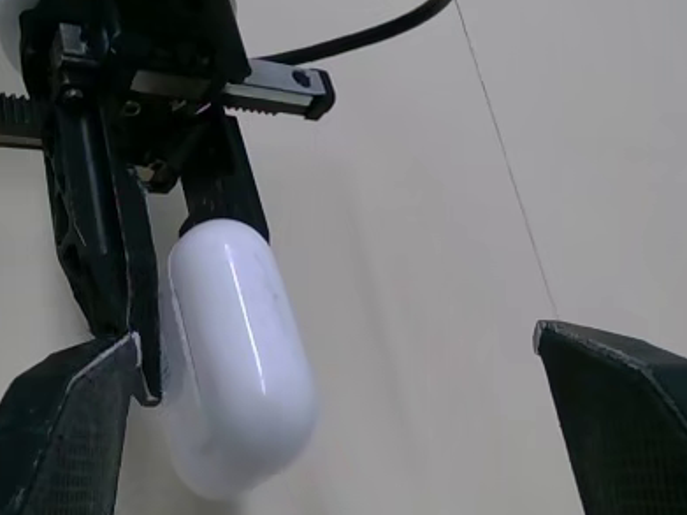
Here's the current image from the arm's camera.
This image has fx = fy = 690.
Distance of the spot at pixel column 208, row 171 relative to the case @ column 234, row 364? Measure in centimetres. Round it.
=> About 8 cm
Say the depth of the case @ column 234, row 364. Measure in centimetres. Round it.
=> About 12 cm
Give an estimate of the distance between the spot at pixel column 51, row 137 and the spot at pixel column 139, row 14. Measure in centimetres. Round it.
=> About 4 cm
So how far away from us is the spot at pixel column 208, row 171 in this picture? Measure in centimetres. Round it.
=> About 18 cm
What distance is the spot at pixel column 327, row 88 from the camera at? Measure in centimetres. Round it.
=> About 21 cm
